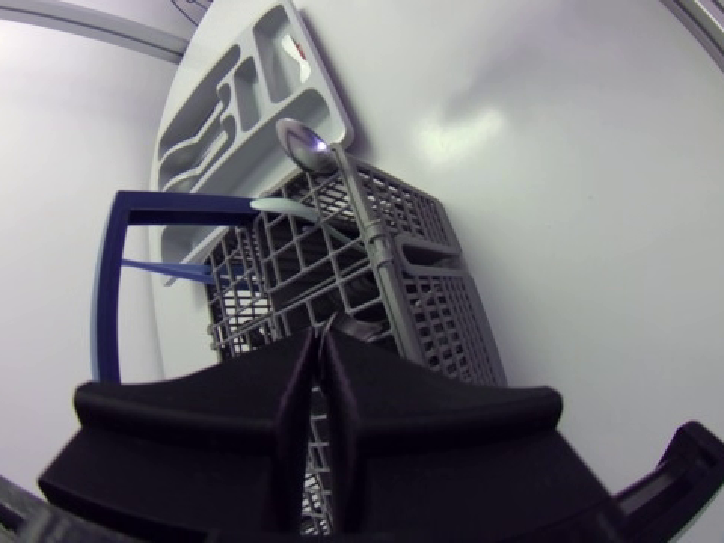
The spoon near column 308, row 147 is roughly 2 cm across.
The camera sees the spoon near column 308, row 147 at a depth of 15 cm.
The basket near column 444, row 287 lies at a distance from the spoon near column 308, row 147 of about 10 cm.
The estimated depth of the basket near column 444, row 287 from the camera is 18 cm.
